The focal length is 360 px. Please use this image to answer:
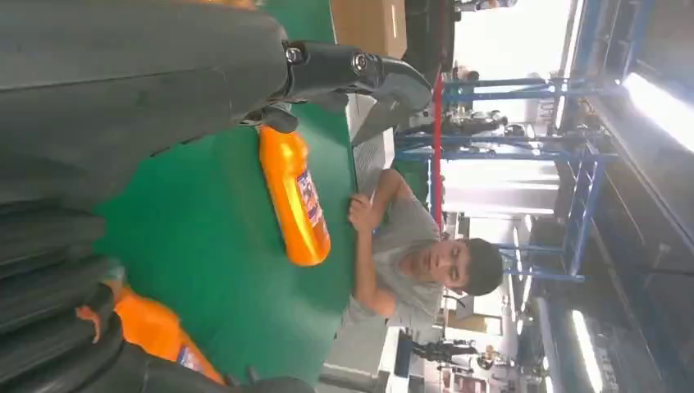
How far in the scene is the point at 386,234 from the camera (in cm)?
106.3

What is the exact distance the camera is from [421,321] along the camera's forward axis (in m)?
1.03

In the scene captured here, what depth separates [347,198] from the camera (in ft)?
2.95

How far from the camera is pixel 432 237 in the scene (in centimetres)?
104.7

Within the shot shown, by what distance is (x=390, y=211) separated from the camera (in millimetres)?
1122

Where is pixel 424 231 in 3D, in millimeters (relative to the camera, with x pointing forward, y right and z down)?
(1054, 229, 104)

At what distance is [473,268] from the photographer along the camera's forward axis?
0.86 m

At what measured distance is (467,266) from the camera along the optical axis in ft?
2.85

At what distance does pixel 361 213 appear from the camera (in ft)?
3.04

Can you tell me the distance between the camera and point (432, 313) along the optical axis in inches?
40.27
